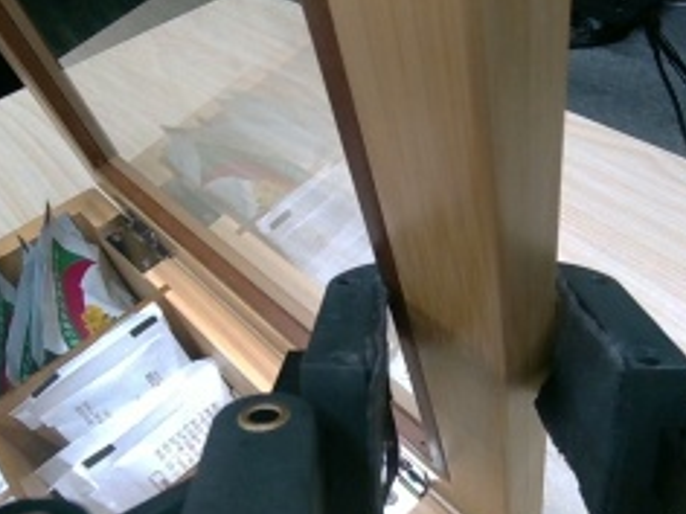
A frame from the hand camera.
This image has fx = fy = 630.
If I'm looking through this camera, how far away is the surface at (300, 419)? 69 mm
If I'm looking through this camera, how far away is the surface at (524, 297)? 80 mm
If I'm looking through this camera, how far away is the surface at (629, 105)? 1406 mm
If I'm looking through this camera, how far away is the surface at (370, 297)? 89 mm
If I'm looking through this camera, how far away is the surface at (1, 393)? 224 mm
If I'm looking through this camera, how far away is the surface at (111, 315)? 258 mm
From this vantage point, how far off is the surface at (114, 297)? 270 mm
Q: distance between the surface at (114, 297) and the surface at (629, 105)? 1414 mm
